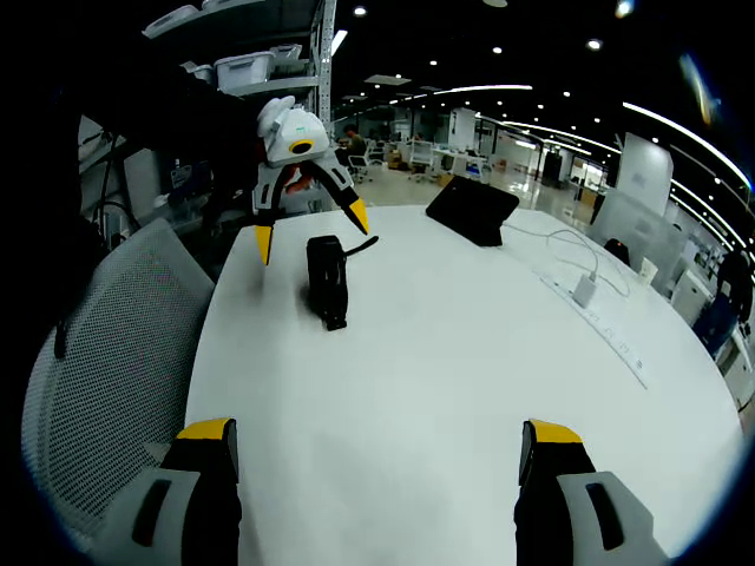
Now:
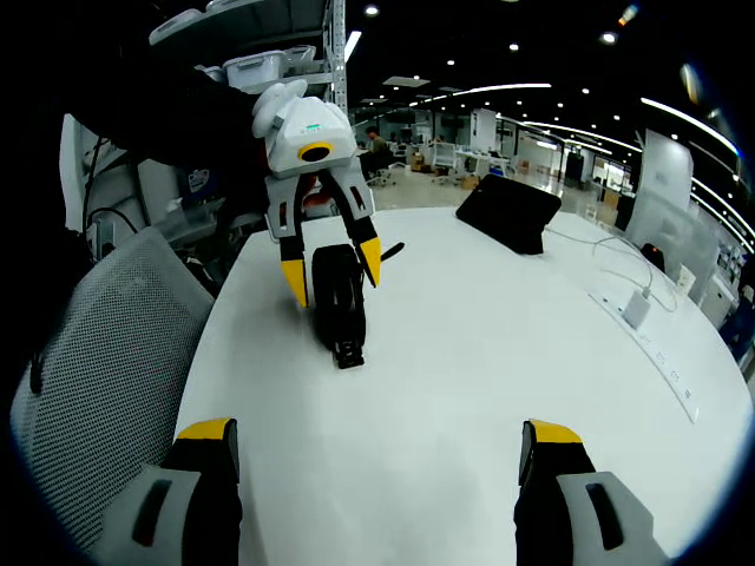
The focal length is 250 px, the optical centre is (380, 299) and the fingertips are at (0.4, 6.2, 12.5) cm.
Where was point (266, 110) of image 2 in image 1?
[267, 118]
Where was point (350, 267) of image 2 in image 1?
[337, 253]
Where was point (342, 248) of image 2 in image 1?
[330, 238]
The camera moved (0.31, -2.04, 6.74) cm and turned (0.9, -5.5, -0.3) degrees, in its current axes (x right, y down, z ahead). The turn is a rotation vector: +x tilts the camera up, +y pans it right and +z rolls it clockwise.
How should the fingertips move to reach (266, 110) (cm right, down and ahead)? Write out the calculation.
In image 1: (267, 118)
Lens distortion: too large to triangulate
Depth by eye ~ 14.3 cm
Right of the camera ~ -9.2 cm
Down from the camera ~ -15.3 cm
From the fingertips = (right, down, depth) - fingertips = (-9.2, -15.3, 14.3) - (0.4, 6.2, 12.5) = (-9.6, -21.5, 1.8) cm
Would closing now pinch that exact spot? no
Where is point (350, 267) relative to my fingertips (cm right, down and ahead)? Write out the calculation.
In image 1: (337, 253)
Lens distortion: too large to triangulate
Depth by eye ~ 22.7 cm
Right of the camera = (x - centre x) * depth / focal length = (350 - 380) * 22.7 / 250 = -2.7 cm
Down from the camera = (y - centre y) * depth / focal length = (267 - 299) * 22.7 / 250 = -2.9 cm
From the fingertips = (right, down, depth) - fingertips = (-2.7, -2.9, 22.7) - (0.4, 6.2, 12.5) = (-3.1, -9.1, 10.2) cm
Would closing now pinch that exact spot? no
